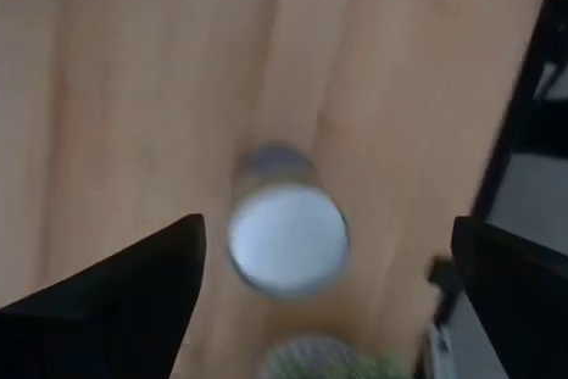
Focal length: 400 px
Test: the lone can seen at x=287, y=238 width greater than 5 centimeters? Yes
